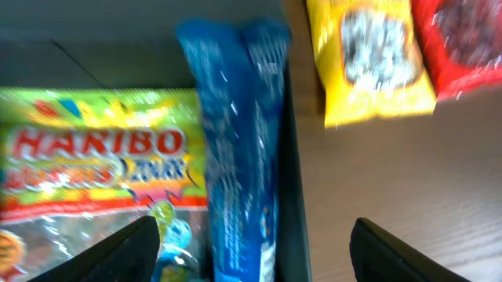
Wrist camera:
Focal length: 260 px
The separation between the fingertips and the blue packet seen at (236, 56) measures 3.2 in.
Depth-wise, along the approach, the yellow packet seen at (373, 75) lies in front of the fingers by 5.8 in.
Compared with the fingertips, the yellow packet seen at (373, 75) sits off to the side by 4.0 in right.
To line up on the yellow packet seen at (373, 75), the camera view shows the gripper should go up.
